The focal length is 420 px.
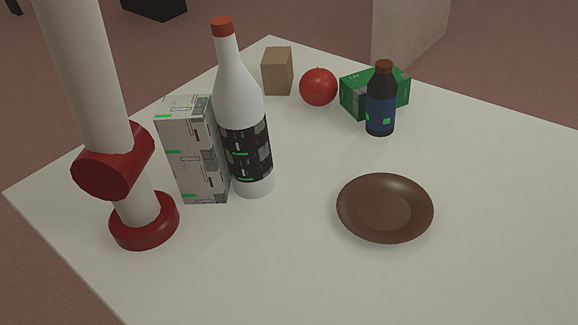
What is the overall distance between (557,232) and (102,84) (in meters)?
0.65

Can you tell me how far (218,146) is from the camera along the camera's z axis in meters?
0.68

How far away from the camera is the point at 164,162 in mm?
816

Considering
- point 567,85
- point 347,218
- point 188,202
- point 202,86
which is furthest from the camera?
point 567,85

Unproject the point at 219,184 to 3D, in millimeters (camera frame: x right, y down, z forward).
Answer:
(-113, 35, 688)

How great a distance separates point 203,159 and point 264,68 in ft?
1.09

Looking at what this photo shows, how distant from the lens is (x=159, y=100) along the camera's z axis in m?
0.98

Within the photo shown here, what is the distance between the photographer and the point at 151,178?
0.79 meters

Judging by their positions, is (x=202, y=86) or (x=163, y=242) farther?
(x=202, y=86)

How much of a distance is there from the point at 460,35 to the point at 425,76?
48.9 cm

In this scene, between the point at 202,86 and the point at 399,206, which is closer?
the point at 399,206

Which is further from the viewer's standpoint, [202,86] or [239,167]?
[202,86]

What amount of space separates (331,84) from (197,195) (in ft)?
1.17

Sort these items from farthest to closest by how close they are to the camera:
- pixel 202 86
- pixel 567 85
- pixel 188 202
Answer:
pixel 567 85
pixel 202 86
pixel 188 202

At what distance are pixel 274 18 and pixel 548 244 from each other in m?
2.47

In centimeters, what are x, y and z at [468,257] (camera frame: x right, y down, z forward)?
(25.4, 13.5, 60.1)

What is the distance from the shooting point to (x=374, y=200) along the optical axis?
0.69 meters

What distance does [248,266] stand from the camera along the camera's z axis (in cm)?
62.2

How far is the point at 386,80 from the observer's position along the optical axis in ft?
2.43

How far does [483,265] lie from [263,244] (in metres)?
0.32

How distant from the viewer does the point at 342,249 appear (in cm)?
63.0

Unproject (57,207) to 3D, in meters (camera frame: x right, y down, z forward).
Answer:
(-0.410, 0.080, 0.749)

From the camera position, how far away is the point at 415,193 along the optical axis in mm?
684
